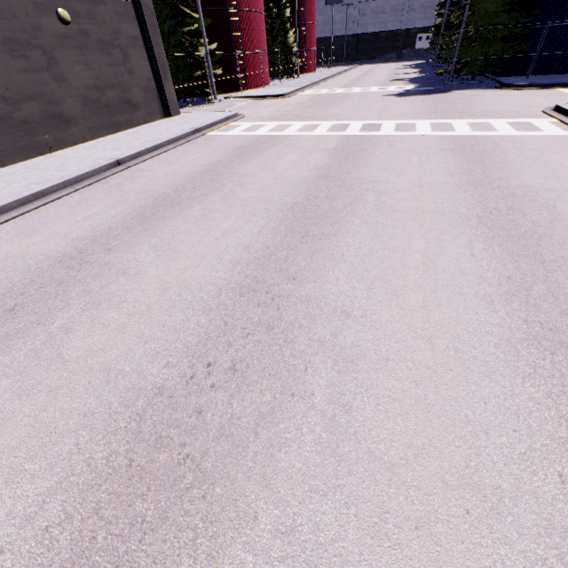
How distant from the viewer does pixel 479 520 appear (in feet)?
6.77

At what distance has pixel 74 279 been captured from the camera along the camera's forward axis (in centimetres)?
482

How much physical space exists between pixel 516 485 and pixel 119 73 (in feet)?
62.3

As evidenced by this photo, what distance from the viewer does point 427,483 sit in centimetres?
226

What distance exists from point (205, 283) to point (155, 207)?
3.72 meters

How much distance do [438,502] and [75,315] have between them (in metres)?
4.76

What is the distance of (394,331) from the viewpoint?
348cm

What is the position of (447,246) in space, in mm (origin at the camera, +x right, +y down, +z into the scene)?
(2793, -643, 4844)

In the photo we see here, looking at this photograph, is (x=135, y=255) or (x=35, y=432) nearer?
(x=35, y=432)

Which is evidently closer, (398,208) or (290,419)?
(290,419)

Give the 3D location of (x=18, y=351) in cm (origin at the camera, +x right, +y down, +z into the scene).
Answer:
(-341, 86, 364)

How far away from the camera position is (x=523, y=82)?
1845cm

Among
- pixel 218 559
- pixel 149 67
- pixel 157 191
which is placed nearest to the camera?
pixel 218 559

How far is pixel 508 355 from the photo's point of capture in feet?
10.2

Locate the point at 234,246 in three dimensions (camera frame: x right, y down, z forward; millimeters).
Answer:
(-921, -706, 5312)

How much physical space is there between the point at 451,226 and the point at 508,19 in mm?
25314

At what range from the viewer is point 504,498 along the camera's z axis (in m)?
2.15

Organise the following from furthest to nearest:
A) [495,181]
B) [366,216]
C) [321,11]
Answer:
[321,11], [495,181], [366,216]

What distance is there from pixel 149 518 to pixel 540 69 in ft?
109

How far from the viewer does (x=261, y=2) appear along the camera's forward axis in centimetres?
2836

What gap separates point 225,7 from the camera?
81.1 feet

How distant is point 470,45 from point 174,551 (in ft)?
101

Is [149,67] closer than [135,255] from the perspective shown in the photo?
No
